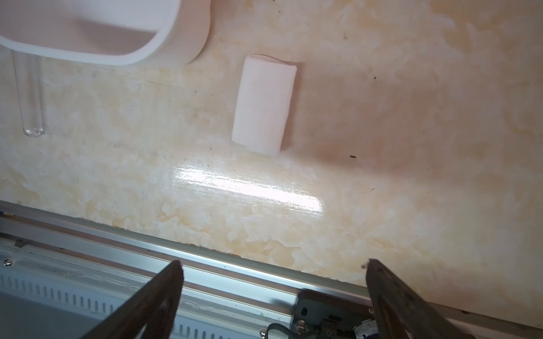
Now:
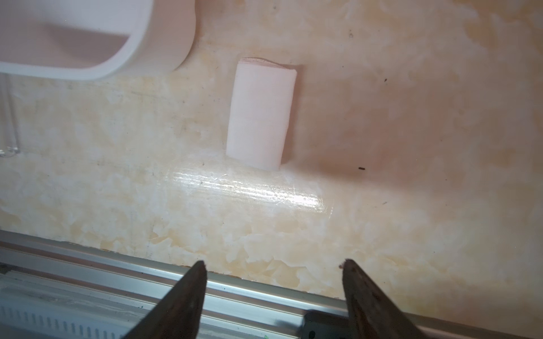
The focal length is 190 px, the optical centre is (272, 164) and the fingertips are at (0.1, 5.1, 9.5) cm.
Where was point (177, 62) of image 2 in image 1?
[192, 56]
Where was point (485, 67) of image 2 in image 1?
[461, 69]
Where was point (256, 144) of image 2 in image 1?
[259, 132]
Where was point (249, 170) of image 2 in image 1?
[252, 155]
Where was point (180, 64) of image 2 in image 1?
[194, 58]
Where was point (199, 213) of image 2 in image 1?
[205, 194]
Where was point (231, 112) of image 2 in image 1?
[238, 102]
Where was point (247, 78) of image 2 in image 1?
[253, 72]
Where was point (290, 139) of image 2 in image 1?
[289, 128]
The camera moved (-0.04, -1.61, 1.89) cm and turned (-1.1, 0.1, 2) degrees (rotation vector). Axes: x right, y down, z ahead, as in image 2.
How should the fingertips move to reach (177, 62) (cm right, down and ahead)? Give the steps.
Same point in image 1: (192, 56)
Lens distortion: small
Without the rotation = (192, 56) rotated by (1.1, -0.1, -2) degrees = (187, 54)
Disparity in x = 187 - 177 = 10 px
Pixels from centre = 187 - 272 = -85 px
Depth = (focal length * move right - pixels from centre * move ahead) / disparity = (190 * (-0.04) - (-85) * 1.89) / 10 = (-7.6 - (-160.65)) / 10 = 153.05 / 10 = 15.3 cm
Right of the camera ≈ -7.6 cm
Down from the camera ≈ -7.7 cm
Offset = (right, down, depth) - fingertips = (-7.6, -7.7, 15.3) - (0.1, 5.1, 9.5) = (-7.7, -12.8, 5.8) cm
Between the fingers? no
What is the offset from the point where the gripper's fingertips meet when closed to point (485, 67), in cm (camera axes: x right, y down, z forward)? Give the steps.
Same point in image 1: (461, 69)
Lens distortion: small
Without the rotation = (461, 69) rotated by (1.1, -0.1, -2) degrees = (459, 58)
Disparity in x = 459 - 485 = -26 px
Pixels from centre = 459 - 272 = 187 px
Depth = (focal length * move right - pixels from centre * move ahead) / disparity = (190 * (-0.04) - 187 * 1.89) / (-26) = (-7.6 - 353.43) / (-26) = -361.03 / (-26) = 13.9 cm
Right of the camera ≈ 15.6 cm
Down from the camera ≈ -6.6 cm
Offset = (right, down, depth) - fingertips = (15.6, -6.6, 13.9) - (0.1, 5.1, 9.5) = (15.5, -11.7, 4.4) cm
Between the fingers? no
